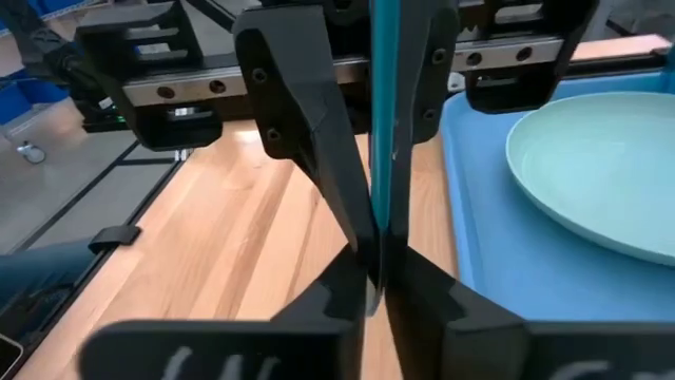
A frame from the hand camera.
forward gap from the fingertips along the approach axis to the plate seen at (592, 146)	26.6 centimetres.
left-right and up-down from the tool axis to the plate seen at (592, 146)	Right: 26.5 centimetres, down: 2.7 centimetres.
